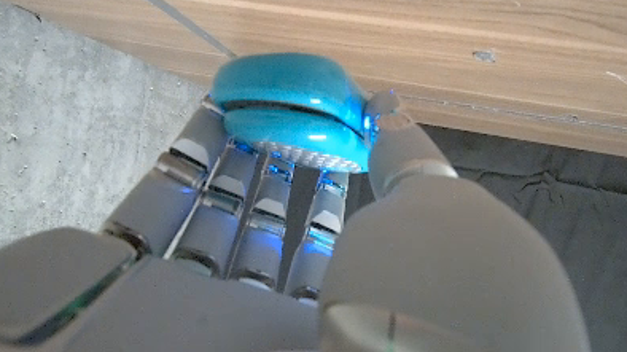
[request] Which is nearer to us in this shot, point (524,77) or point (602,316)? Use a full sentence.
[reply] Between point (524,77) and point (602,316), the one more in the foreground is point (524,77).
[request] Which is nearer to us in this shot, point (16,153) or point (417,67)? Use a full sentence.
[reply] Between point (16,153) and point (417,67), the one more in the foreground is point (417,67).
[request] Which is nearer to us in this shot, point (0,136) or point (403,42)? Use a full sentence.
[reply] Between point (0,136) and point (403,42), the one more in the foreground is point (403,42).
